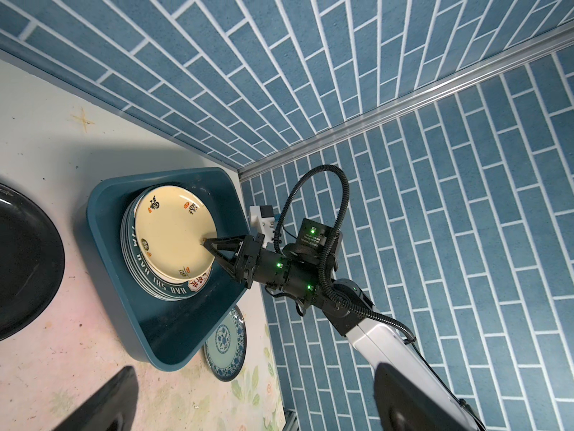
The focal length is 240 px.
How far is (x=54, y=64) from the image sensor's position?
1.022ft

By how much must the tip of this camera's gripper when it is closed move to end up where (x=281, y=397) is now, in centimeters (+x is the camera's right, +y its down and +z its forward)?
(-0.5, 43.3, 57.5)

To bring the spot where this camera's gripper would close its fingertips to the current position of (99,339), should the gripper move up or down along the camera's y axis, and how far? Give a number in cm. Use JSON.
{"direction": "down", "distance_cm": 8.8}

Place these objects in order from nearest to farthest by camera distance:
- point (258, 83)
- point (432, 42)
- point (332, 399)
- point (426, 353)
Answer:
point (258, 83) → point (432, 42) → point (426, 353) → point (332, 399)

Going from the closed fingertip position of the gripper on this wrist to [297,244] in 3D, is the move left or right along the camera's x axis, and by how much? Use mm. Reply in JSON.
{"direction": "right", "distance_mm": 28}

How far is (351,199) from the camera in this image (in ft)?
2.354

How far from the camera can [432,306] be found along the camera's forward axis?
0.630 meters

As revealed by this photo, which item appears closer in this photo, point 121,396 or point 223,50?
point 121,396

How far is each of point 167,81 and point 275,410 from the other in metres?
0.756

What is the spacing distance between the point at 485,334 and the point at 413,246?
228mm

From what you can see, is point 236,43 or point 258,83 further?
point 258,83

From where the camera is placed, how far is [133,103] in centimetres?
41.7

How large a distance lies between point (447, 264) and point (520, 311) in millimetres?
153

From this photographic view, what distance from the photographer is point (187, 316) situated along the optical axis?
0.400 meters

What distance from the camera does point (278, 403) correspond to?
25.33 inches

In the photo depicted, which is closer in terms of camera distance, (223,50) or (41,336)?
(41,336)

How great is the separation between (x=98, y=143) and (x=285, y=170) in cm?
52.9

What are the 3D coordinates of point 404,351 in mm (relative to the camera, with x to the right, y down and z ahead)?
(158, 174, 339)

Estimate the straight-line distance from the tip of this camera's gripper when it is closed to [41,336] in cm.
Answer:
28.7

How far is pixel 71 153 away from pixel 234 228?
33.2cm

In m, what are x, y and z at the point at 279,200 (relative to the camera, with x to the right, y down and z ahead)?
(-0.030, -0.041, 0.788)

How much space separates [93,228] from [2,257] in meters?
0.084

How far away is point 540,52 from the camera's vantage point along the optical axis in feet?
2.009

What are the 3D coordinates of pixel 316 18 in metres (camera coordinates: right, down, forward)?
(0.039, -0.267, 0.385)

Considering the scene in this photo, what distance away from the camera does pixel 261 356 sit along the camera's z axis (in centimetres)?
62.2

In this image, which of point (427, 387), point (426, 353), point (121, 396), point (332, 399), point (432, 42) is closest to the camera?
point (121, 396)

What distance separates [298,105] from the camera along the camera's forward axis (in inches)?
22.62
